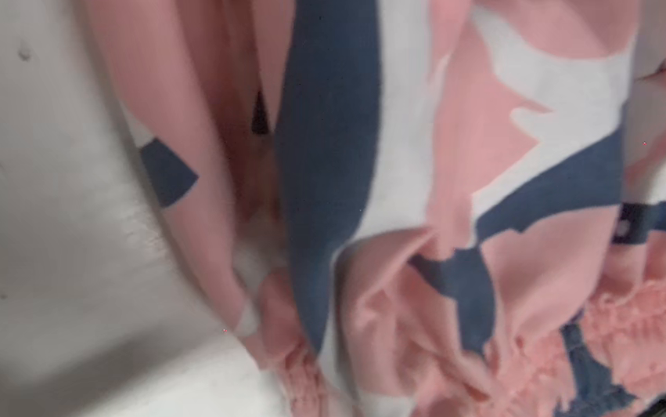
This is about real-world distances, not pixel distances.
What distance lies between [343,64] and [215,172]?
0.104 feet

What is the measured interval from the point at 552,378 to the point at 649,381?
0.102 feet

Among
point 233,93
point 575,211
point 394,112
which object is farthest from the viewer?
point 575,211

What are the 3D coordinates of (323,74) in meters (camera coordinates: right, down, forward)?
(-0.002, -0.017, 0.072)

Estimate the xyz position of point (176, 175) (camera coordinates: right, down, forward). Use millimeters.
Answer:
(-27, -5, 87)

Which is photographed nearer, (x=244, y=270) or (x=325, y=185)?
(x=325, y=185)

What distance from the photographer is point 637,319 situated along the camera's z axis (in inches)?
5.76

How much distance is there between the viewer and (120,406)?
11.2cm

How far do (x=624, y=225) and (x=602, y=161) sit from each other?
1.16 inches

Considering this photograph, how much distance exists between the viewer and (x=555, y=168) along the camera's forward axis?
11.5 cm

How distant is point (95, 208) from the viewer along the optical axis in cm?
9.7

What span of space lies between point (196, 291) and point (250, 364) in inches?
1.05

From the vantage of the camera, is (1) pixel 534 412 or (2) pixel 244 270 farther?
(1) pixel 534 412

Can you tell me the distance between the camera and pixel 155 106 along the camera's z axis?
0.081 meters

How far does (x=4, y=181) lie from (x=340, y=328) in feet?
0.211

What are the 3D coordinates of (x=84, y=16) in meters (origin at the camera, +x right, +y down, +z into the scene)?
(-0.044, -0.032, 0.086)

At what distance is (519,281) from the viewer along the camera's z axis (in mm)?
119

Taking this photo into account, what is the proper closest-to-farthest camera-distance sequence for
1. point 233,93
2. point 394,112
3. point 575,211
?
1. point 394,112
2. point 233,93
3. point 575,211

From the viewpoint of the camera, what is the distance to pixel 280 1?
0.230 feet

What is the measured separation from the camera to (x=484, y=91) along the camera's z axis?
102 millimetres

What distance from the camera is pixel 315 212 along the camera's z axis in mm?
80

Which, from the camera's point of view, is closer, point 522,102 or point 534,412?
point 522,102

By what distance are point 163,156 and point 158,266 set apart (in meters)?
0.032
